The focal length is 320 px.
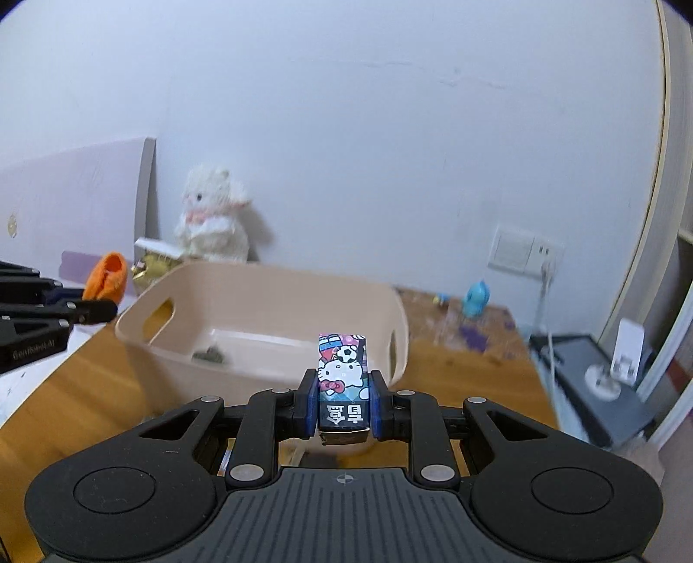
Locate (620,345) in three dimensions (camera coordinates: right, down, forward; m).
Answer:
(0.525, 0.077, 0.442)

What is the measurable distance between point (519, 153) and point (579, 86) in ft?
0.754

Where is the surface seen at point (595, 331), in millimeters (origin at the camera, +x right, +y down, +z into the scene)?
(667, 71, 660)

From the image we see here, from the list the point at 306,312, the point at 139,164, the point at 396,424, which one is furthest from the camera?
the point at 139,164

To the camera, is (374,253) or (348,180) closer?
(348,180)

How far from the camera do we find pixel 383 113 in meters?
0.535

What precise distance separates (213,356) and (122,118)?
0.703 m

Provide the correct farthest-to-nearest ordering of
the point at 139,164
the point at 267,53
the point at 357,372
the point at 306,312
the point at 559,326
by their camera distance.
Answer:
the point at 559,326 > the point at 139,164 > the point at 267,53 > the point at 306,312 > the point at 357,372

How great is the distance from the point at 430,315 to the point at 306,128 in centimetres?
44.1

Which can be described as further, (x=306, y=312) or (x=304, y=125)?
(x=304, y=125)

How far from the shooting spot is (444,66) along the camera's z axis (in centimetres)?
46.6

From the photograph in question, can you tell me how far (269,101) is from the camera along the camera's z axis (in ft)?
1.805

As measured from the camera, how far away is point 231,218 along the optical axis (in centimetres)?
60.5

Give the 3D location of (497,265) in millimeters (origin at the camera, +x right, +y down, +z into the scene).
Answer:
(334, -83, 637)

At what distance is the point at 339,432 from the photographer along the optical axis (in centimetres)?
11.6

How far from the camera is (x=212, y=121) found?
581 mm

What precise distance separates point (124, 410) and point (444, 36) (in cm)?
79.6

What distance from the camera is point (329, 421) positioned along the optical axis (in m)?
0.117

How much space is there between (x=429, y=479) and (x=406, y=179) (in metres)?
0.612

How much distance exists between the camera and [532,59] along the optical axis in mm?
415

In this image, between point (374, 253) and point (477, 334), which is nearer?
point (477, 334)

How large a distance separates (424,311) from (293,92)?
0.509 meters

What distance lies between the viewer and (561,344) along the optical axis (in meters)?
0.610
